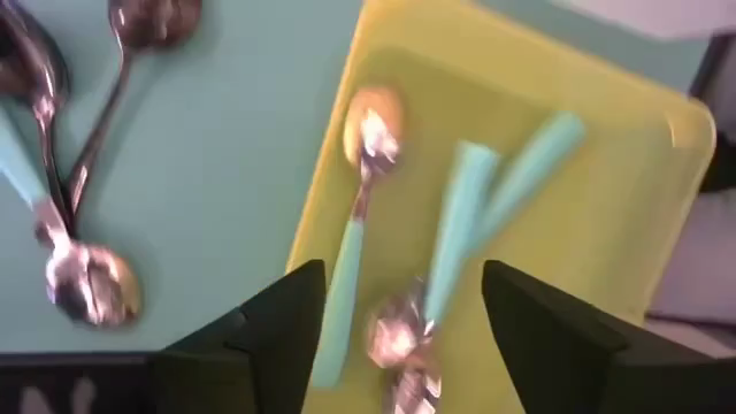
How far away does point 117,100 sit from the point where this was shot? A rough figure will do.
about 200 millimetres

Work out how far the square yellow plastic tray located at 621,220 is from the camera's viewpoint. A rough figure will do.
about 219 millimetres

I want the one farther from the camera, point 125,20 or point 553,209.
point 553,209

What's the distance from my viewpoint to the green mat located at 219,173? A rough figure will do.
about 214 millimetres

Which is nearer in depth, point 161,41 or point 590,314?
point 590,314

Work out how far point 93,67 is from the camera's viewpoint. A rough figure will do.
about 195 millimetres

